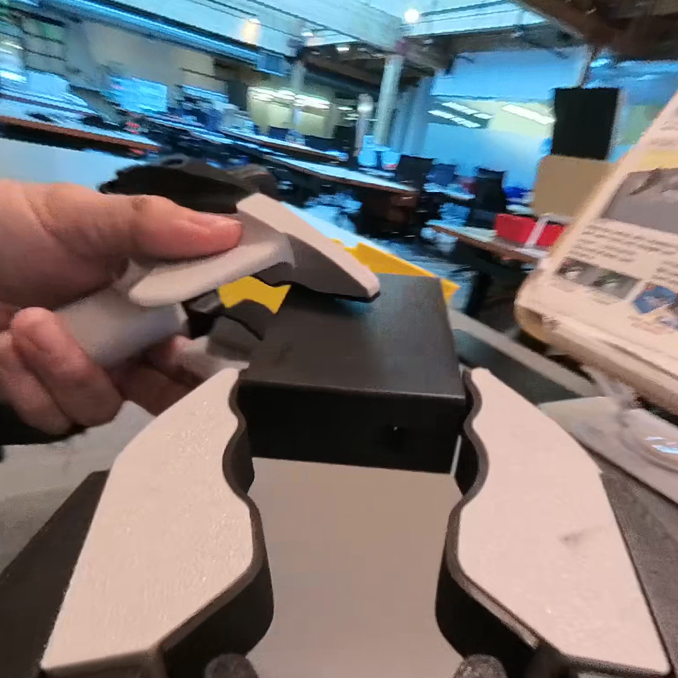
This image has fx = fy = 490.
Comparing how far the spot at (x=374, y=456) and the spot at (x=154, y=498) are from the camera, the nearer is the spot at (x=154, y=498).
The depth of the spot at (x=10, y=217) is 6.8 inches.
The z-distance from the camera to the spot at (x=668, y=320) is 16.0 inches.
Depth comparison of the spot at (x=657, y=142) and the spot at (x=509, y=631): the farther is the spot at (x=657, y=142).
The distance separating the spot at (x=374, y=456) and the spot at (x=199, y=560) is roughly 2.3 inches.
distance from the spot at (x=668, y=320) to the spot at (x=154, y=498) is roughly 17.7 inches
